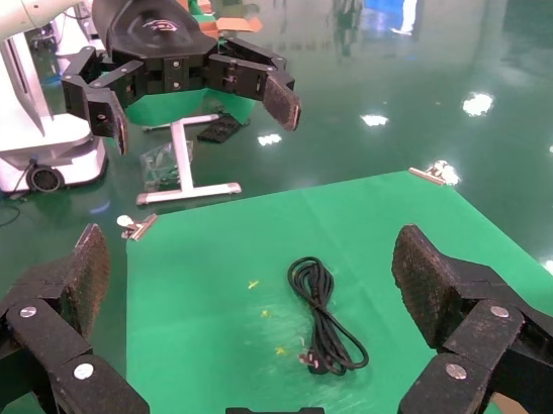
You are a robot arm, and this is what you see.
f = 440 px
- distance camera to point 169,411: 476 millimetres
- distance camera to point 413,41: 3198 millimetres
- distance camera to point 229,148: 2334 millimetres
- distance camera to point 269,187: 2013 millimetres
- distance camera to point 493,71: 2772 millimetres
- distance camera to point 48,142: 2156 millimetres
